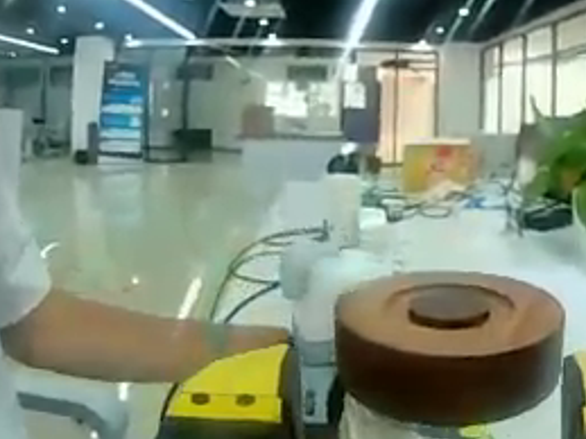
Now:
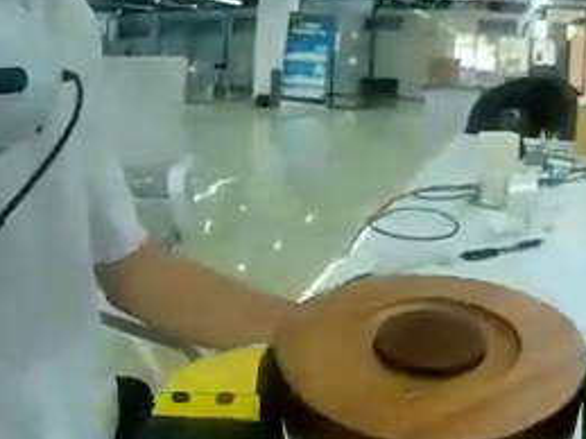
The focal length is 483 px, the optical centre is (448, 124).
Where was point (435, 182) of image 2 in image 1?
[282, 227]
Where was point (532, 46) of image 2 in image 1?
[343, 90]
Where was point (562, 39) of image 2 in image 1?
[372, 82]
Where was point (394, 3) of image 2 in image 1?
[206, 51]
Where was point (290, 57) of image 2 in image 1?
[106, 109]
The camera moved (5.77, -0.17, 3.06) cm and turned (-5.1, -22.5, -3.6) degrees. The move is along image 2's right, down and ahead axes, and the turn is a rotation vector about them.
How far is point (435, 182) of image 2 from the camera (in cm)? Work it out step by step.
Same point in image 1: (282, 227)
Lens distortion: too large to triangulate
Depth ~ 98.6 cm
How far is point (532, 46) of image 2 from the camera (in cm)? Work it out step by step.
Same point in image 1: (343, 90)
Lens distortion: small
Corrected for the turn = (343, 90) rotated by (5.1, 22.5, 3.6) degrees = (539, 46)
Disparity in x = 539 - 532 = 7 px, too small to triangulate
Depth ~ 545.0 cm
